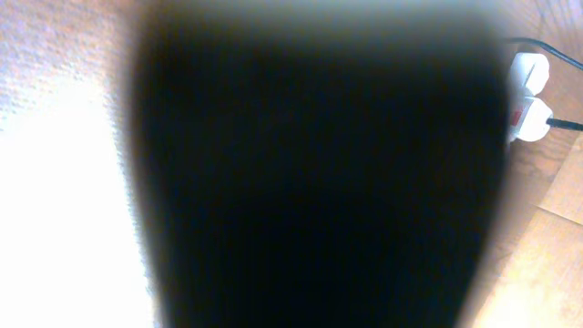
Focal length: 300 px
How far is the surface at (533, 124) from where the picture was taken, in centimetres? Its depth is about 35.4 cm.
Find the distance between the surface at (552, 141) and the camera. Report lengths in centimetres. Close to 56.4 cm.
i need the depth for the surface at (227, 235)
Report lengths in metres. It's roughly 0.218 m from the lens.
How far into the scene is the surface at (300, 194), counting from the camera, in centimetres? I'd estimate 23.2 cm.
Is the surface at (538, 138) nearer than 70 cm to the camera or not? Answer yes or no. Yes.
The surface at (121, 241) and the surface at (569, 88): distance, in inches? It comes to 27.6 in.
